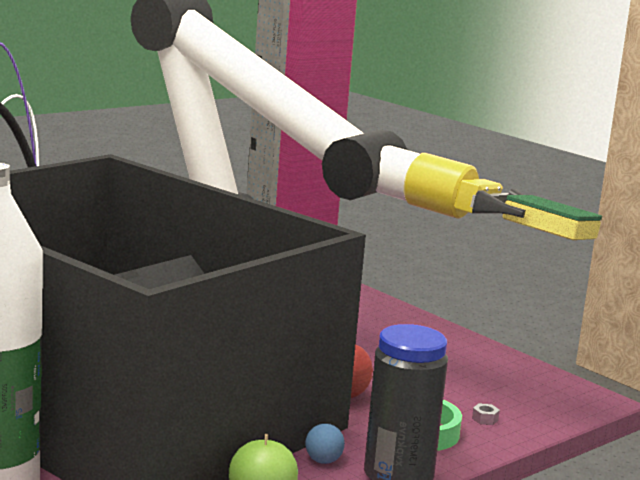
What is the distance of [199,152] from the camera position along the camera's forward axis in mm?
1644

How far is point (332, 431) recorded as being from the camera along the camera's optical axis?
125.2cm

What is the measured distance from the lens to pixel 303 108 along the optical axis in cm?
152.8

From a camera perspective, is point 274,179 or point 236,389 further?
point 274,179

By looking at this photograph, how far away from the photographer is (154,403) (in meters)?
1.101

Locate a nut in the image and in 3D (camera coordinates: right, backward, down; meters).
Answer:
(485, 414), at (0.183, -1.380, 0.193)

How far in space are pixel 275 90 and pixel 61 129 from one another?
177.98 inches

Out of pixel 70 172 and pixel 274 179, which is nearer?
pixel 70 172

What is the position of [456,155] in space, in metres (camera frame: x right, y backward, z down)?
(0.661, -6.028, -0.409)

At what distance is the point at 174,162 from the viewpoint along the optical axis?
5463mm

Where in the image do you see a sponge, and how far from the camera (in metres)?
(555, 217), 1.353 metres

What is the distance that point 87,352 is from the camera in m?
1.130

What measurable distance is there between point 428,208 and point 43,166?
0.450 m

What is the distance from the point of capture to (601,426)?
1.408 m

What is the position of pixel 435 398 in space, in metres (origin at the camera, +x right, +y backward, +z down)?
(0.111, -1.198, 0.153)

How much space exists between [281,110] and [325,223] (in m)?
0.275

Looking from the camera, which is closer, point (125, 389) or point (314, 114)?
point (125, 389)

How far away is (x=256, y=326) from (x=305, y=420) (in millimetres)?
151

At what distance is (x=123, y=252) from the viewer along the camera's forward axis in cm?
152.3
